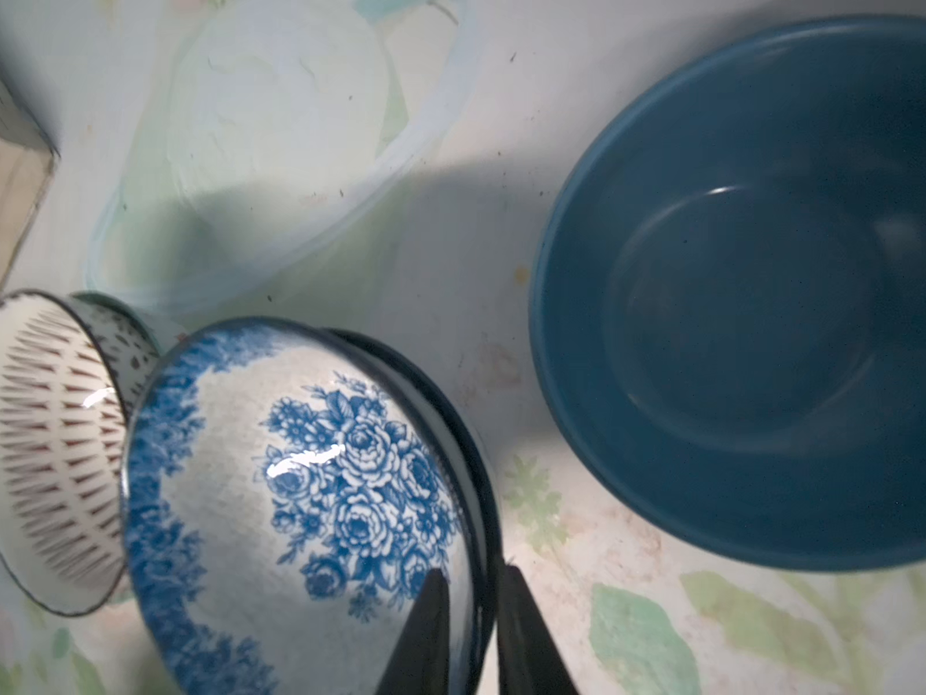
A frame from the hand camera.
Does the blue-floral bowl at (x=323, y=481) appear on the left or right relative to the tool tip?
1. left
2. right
1
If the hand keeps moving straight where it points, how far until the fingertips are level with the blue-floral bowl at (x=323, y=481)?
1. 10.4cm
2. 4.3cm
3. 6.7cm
2
